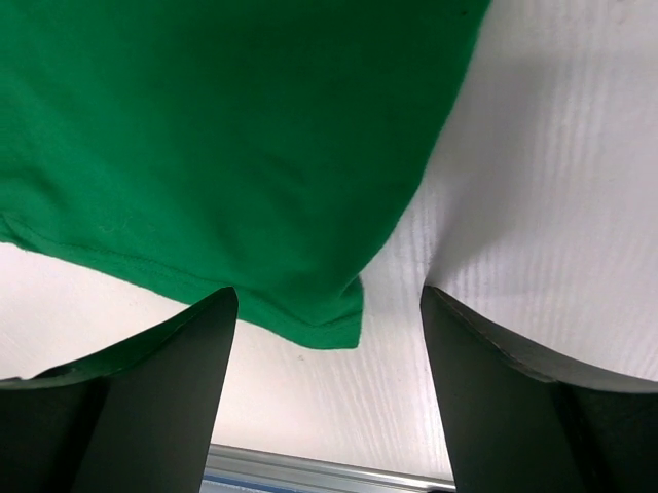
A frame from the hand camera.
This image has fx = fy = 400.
From the viewpoint of this photo, pixel (591, 20) is 0.088 metres away.
Of pixel (584, 40) and pixel (408, 371), the one nearer the lens is pixel (584, 40).
Looking through the camera, pixel (145, 109) is about 0.123 metres away.
The estimated depth of pixel (221, 352) from the camera is 0.133 metres.
Between pixel (124, 148) and pixel (270, 74), the nearer to the camera turns out to be pixel (270, 74).
